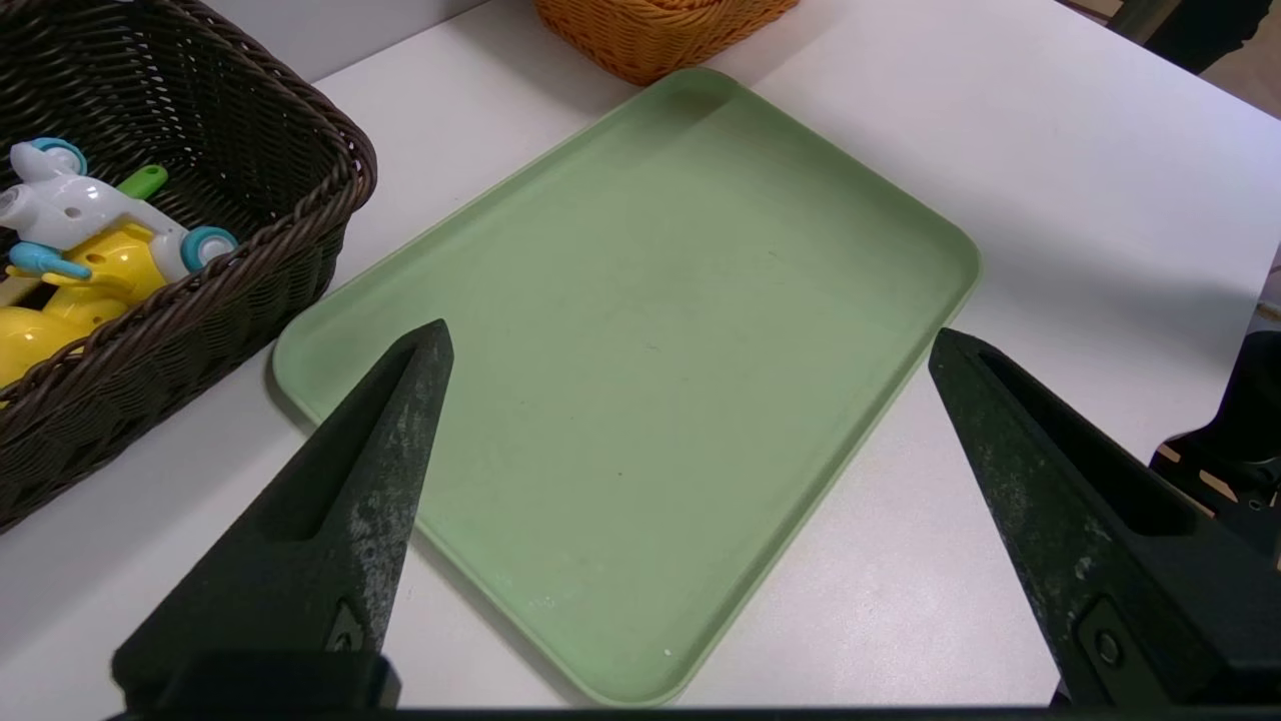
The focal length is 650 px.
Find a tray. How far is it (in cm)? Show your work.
Pixel: (696, 288)
Edge pixels: (444, 221), (821, 497)
Size in the image = sqrt((821 - 444)^2 + (497 - 221)^2) = 467 px
Actual size: about 27.2 cm
Distance = focal length * actual size / size in the image = 650 * 27.2 / 467 = 37.9 cm
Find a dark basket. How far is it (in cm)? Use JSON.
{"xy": [140, 78], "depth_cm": 34.0}
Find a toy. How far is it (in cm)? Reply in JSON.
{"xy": [104, 246], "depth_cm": 28.4}
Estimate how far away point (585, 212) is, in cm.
42.1
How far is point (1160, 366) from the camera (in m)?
0.424
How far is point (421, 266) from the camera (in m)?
0.383
